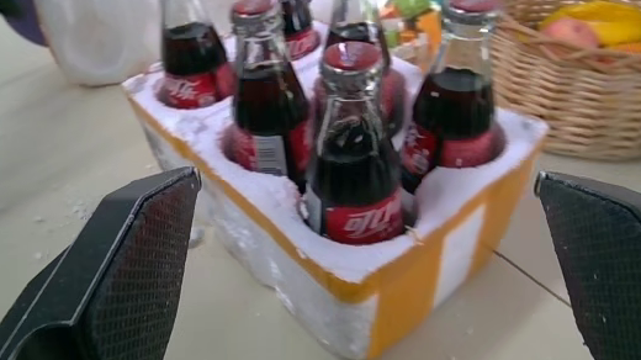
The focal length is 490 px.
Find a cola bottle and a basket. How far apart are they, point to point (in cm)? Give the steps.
Cola bottle: pixel (354, 191), depth ~ 21.6 cm
Basket: pixel (614, 105), depth ~ 36.2 cm
Gap across the image ~ 22.1 cm
Depth gap = 36.2 - 21.6 = 14.6 cm
Straight-line distance = sqrt(gap across the image**2 + depth gap**2) = sqrt(22.1**2 + 14.6**2) = 26.5 cm
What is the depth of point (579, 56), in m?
0.345
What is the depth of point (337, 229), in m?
0.228
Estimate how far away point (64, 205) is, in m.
0.410
